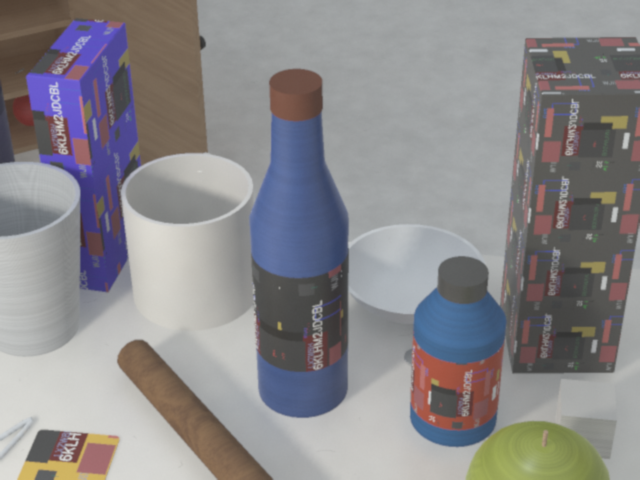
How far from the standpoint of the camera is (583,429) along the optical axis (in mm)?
779

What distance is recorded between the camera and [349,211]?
251.0 centimetres

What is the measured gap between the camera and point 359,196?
2.552m

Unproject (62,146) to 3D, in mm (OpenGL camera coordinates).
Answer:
(-175, 63, -860)

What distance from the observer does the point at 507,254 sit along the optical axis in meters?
0.871

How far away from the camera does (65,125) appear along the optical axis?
0.849 meters

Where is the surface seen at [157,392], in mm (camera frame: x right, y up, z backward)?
(-104, -98, -812)

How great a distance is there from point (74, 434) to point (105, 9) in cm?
179.0

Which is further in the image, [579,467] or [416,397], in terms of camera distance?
[416,397]

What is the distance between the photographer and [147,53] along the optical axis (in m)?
2.444

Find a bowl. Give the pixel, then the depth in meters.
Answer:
(400,267), 0.942 meters

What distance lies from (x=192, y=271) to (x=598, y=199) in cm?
27.6

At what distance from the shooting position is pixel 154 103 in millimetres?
2504

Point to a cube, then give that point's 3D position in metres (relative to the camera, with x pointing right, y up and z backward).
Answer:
[589, 412], at (0.165, -0.106, -0.777)

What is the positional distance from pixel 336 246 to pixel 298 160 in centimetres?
6.2

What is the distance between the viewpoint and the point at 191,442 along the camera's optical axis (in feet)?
2.569

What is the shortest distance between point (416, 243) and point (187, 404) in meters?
0.236

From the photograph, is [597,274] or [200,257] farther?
[200,257]

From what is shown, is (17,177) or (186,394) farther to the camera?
(17,177)
